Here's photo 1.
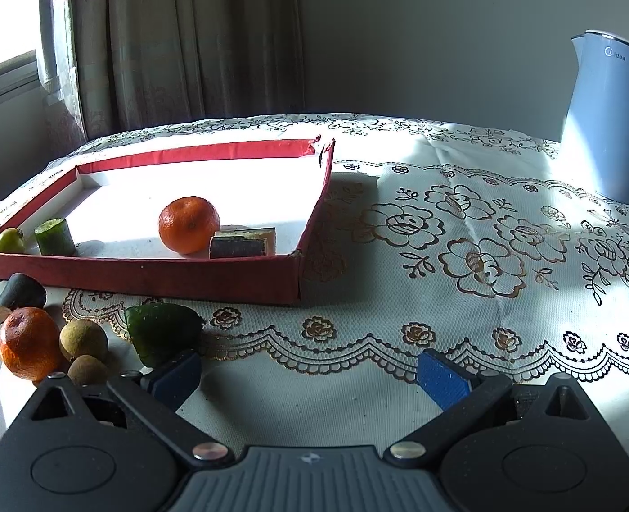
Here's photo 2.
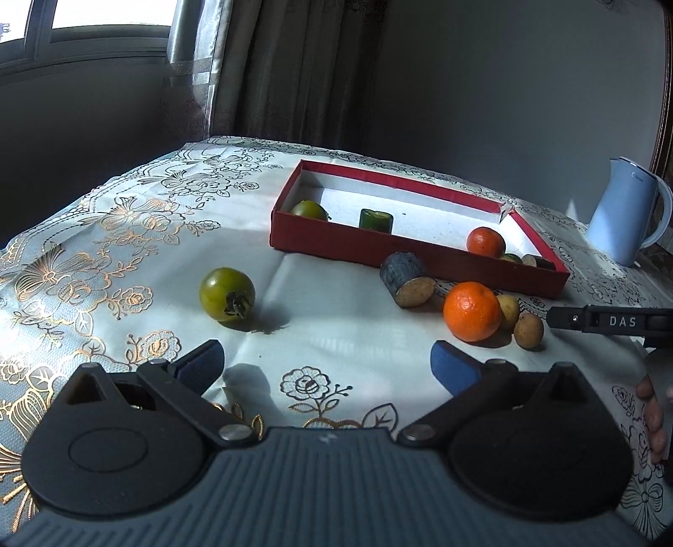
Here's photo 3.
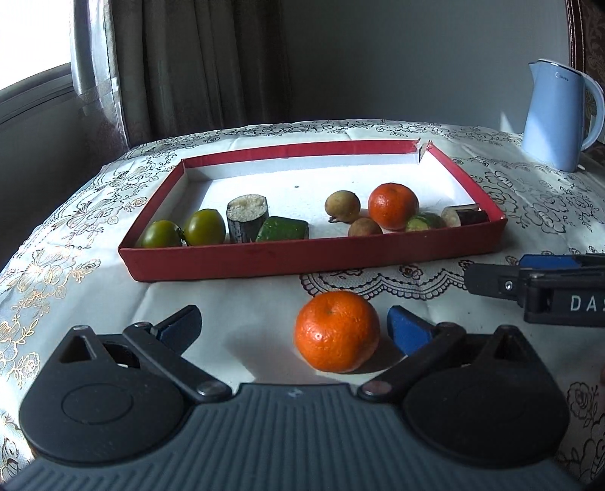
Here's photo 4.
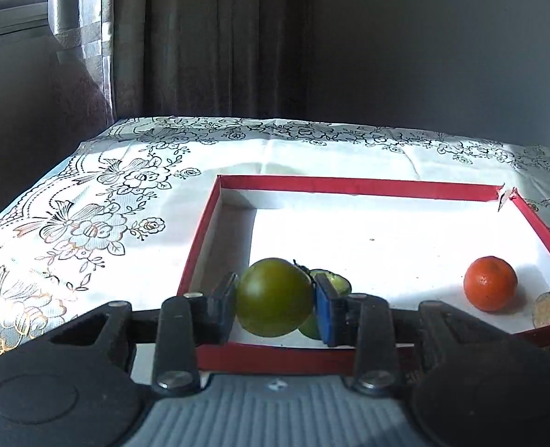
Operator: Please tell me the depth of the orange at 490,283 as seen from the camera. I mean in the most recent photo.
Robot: 21.3 cm.
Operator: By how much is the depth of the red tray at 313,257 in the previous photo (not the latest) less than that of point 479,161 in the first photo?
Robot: 19.1 cm.
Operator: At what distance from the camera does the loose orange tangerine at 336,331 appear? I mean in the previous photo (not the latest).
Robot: 12.3 cm.
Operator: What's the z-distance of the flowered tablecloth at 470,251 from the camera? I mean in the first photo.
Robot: 22.6 cm.
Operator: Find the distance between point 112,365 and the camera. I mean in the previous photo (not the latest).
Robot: 6.1 cm.
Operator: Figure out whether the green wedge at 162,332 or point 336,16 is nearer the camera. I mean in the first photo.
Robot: The green wedge at 162,332.
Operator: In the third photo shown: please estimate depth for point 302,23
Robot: 98.2 cm.
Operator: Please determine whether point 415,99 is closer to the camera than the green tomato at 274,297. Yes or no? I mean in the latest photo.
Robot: No.
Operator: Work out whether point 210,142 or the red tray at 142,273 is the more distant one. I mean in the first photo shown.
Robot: Point 210,142.
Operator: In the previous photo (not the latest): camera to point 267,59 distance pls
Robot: 104.0 cm.
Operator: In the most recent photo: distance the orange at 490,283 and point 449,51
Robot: 107.1 cm.
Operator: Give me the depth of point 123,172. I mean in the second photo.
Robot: 64.5 cm.
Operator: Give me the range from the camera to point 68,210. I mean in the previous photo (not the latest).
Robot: 33.5 cm.
